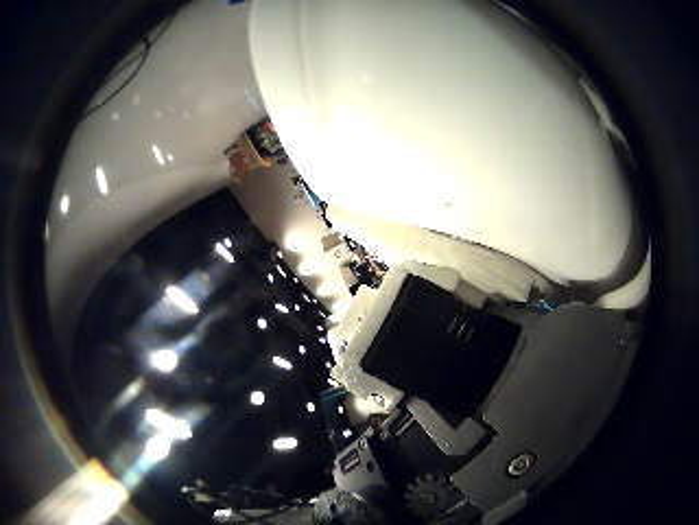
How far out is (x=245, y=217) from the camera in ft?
15.948

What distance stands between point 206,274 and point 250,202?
2.937 meters

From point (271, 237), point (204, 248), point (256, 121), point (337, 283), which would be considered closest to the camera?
point (256, 121)

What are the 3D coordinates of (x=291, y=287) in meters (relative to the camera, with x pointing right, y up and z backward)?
(-2.004, -1.002, -5.678)

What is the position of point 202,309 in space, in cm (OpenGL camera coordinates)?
(-272.9, -93.6, -237.3)

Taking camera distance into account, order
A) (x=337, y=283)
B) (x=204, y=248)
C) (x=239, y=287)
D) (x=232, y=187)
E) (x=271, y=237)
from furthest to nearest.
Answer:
1. (x=337, y=283)
2. (x=271, y=237)
3. (x=232, y=187)
4. (x=239, y=287)
5. (x=204, y=248)

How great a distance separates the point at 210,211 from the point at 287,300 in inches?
137.53

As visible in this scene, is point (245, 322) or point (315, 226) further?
point (315, 226)

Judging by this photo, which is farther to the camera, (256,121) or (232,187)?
(232,187)

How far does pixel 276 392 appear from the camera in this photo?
285.6 centimetres

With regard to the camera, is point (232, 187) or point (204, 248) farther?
point (232, 187)

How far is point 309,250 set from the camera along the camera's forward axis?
5.980 metres

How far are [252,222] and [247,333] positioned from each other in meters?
3.685

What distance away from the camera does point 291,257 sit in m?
6.059

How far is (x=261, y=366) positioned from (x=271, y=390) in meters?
0.598

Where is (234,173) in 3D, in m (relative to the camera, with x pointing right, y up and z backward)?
(-1.456, 1.101, -1.717)

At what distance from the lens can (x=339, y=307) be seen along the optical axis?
7.095 m

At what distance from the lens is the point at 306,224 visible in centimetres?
544.1

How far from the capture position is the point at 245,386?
2.347m

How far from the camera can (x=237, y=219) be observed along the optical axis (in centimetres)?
440.2

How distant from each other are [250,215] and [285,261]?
2.119 meters

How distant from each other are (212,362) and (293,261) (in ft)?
14.639

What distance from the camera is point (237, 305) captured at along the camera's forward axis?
3.234 meters
